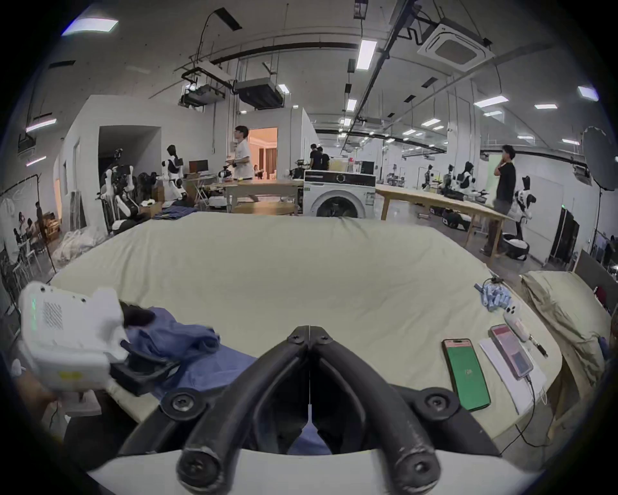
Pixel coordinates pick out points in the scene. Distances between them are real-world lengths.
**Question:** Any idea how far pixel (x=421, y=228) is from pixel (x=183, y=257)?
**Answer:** 1.245m.

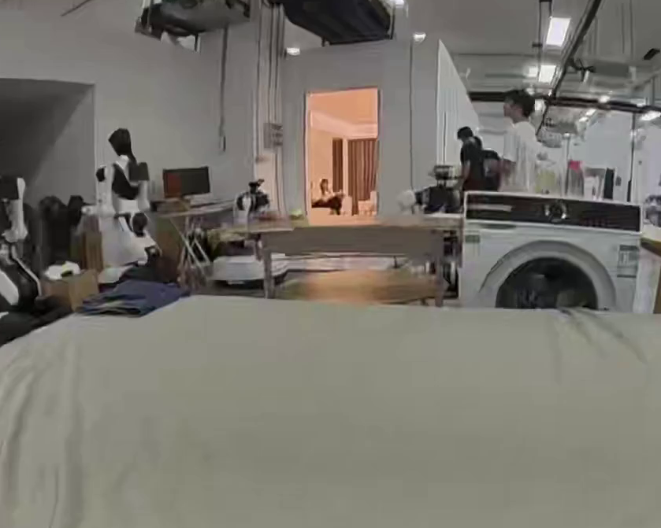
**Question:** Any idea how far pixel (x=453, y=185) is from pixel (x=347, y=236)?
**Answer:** 1.427m.

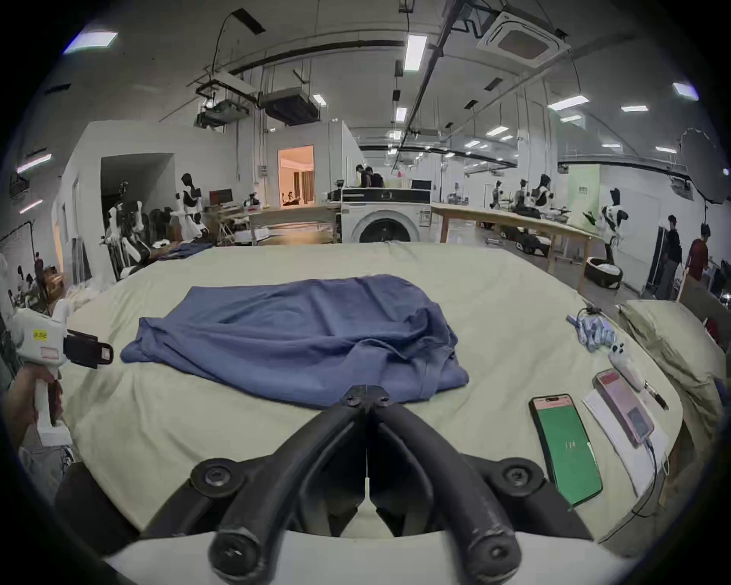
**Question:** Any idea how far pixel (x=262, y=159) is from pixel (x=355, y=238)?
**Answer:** 5.841m.

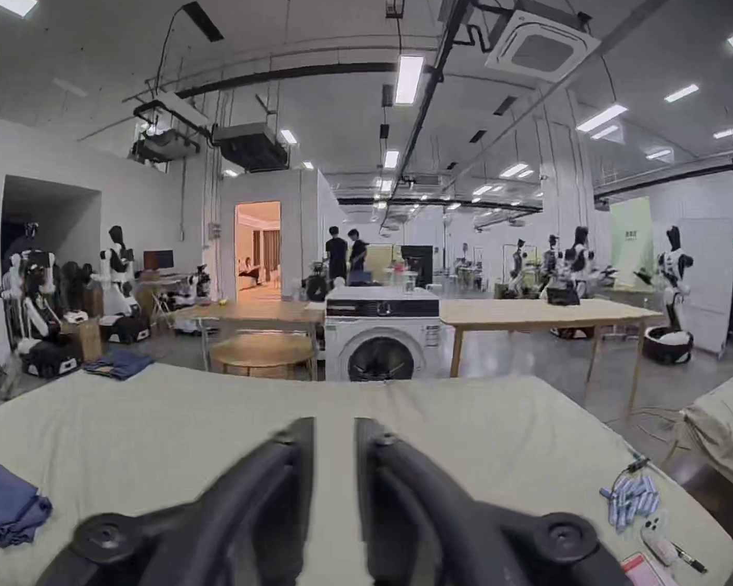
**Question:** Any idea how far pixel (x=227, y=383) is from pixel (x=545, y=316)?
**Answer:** 1.692m.

